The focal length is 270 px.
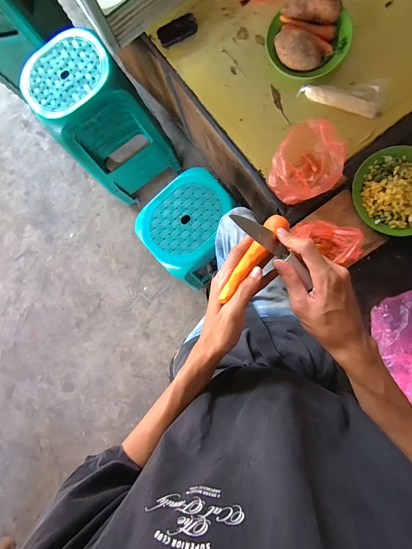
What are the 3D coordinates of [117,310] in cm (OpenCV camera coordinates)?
(-51.8, 21.2, 155.7)

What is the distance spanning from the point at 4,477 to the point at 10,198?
66.99 inches

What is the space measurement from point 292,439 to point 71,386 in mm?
1641

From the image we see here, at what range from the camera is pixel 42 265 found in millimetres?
1640

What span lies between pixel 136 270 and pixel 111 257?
0.580 ft

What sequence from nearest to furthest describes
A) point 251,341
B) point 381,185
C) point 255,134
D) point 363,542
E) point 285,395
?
point 363,542 → point 285,395 → point 251,341 → point 381,185 → point 255,134

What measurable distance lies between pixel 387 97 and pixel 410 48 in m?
0.151

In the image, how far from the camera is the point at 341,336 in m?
0.306

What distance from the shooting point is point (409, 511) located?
21.7cm

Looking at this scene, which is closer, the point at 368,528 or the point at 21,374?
the point at 368,528

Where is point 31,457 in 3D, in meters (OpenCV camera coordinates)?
(-1.053, 1.108, 1.610)

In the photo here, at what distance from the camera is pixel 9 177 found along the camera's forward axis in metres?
1.690

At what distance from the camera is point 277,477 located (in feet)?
0.737

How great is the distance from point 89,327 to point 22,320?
42.9 cm

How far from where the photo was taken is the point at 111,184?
4.079 ft

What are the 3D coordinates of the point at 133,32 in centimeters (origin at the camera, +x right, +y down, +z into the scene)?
(-21.3, -70.7, 77.7)

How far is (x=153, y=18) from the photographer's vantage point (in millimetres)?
767

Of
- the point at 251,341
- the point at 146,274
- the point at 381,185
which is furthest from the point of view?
the point at 146,274

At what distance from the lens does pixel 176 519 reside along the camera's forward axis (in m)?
0.209

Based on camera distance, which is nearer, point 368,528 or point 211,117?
point 368,528

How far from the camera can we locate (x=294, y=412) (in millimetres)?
302

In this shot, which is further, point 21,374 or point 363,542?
point 21,374

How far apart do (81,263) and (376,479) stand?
64.83 inches
